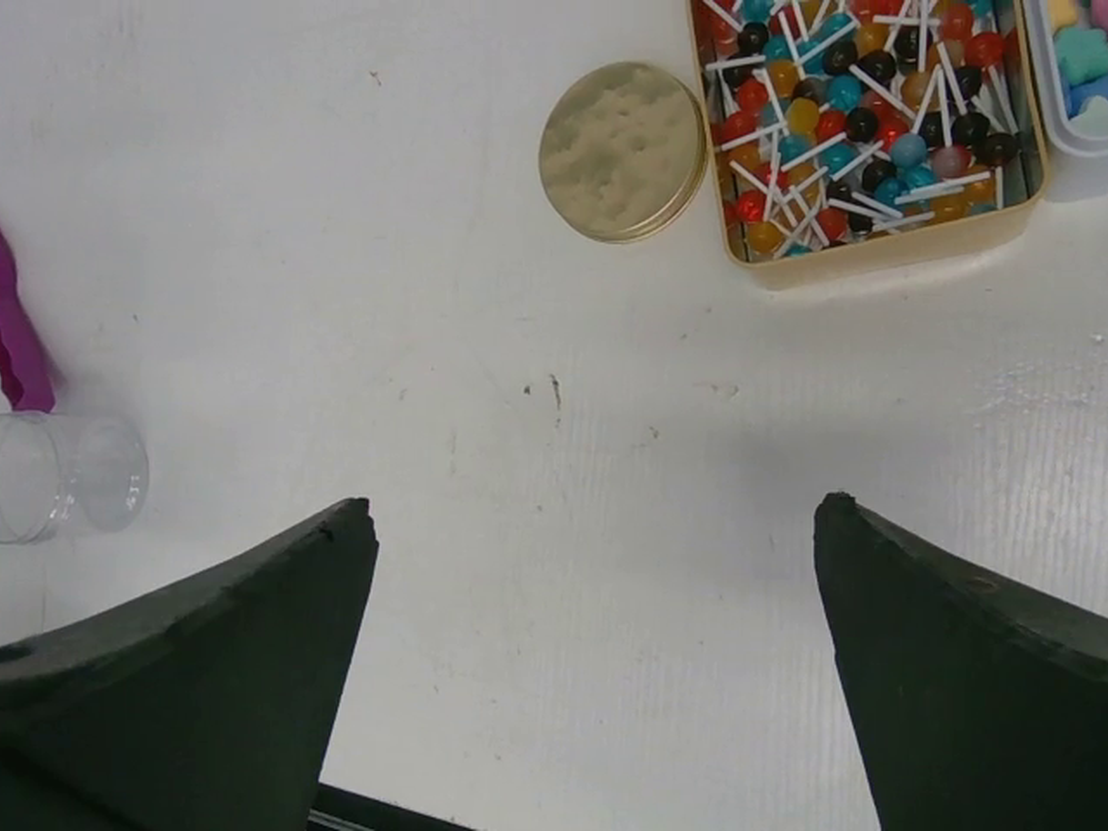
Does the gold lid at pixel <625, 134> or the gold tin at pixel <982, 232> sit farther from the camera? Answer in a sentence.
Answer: Depth comparison of the gold lid at pixel <625, 134> and the gold tin at pixel <982, 232>: the farther is the gold lid.
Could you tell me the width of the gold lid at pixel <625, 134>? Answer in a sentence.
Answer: The breadth of the gold lid at pixel <625, 134> is about 8.1 cm.
